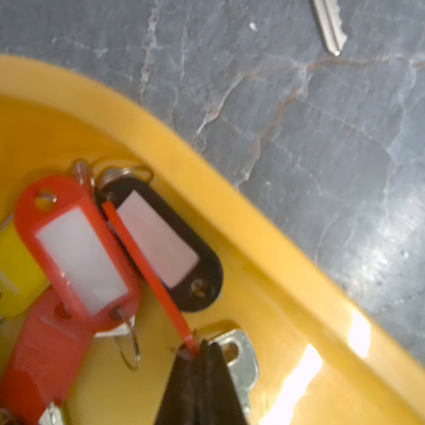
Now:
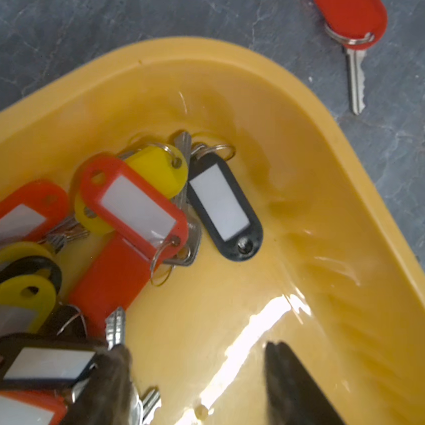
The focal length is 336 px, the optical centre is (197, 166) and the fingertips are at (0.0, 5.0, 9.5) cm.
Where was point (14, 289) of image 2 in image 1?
out of view
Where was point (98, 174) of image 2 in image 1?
out of view
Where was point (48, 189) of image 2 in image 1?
out of view
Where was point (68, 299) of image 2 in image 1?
out of view
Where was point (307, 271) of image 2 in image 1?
[291, 306]
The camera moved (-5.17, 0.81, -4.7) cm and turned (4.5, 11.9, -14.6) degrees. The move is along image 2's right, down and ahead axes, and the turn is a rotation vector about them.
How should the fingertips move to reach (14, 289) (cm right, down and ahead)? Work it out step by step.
Same point in image 1: out of view, so can't triangulate
Depth ≈ 11.5 cm
Right of the camera ≈ -6.3 cm
Down from the camera ≈ 3.9 cm
From the fingertips = (right, down, depth) − fingertips = (-6.3, 3.9, 11.5) − (0.0, 5.0, 9.5) = (-6.3, -1.1, 2.0) cm
Would closing now pinch that exact spot? no
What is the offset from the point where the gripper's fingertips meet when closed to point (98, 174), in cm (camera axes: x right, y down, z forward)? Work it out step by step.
Same point in image 1: out of view, so can't triangulate
Depth ≈ 13.5 cm
Right of the camera = (x − centre x) × depth / focal length = (98 − 197) × 13.5 / 336 = -4.0 cm
Down from the camera = (y − centre y) × depth / focal length = (174 − 166) × 13.5 / 336 = 0.3 cm
From the fingertips = (right, down, depth) − fingertips = (-4.0, 0.3, 13.5) − (0.0, 5.0, 9.5) = (-4.0, -4.7, 4.0) cm
Would closing now pinch that exact spot? no
